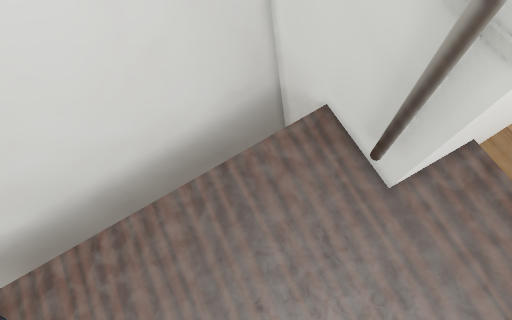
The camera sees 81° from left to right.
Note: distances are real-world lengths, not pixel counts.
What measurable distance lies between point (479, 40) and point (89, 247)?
0.92 m

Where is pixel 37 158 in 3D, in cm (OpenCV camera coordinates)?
(-65.6, -0.4, 90.6)

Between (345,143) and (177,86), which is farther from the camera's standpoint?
(177,86)

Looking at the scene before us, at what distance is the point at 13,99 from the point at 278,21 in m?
0.70

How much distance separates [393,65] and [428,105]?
0.273ft

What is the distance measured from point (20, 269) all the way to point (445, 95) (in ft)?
6.28

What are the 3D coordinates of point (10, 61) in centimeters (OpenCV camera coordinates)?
(-51.0, -20.5, 62.8)

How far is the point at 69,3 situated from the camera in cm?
58.9

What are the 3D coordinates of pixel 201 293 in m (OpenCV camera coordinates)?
(-0.133, 0.327, 0.739)

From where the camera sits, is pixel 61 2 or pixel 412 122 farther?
pixel 61 2

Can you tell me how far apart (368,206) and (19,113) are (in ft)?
2.92

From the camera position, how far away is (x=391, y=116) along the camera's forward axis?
1.845 feet

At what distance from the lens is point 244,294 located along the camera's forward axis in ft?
2.38

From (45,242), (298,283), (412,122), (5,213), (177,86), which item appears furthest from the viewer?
(45,242)

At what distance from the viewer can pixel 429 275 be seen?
26.85 inches

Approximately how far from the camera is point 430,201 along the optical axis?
730mm

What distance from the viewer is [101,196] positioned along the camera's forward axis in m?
1.29

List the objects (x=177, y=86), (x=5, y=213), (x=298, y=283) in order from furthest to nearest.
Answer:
(x=5, y=213) > (x=177, y=86) > (x=298, y=283)

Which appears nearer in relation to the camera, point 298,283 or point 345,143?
point 298,283

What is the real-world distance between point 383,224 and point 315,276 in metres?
0.21

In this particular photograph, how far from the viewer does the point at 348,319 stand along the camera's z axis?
0.68 m

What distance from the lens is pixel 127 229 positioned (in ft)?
2.68

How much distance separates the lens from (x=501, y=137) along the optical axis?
59.53 inches
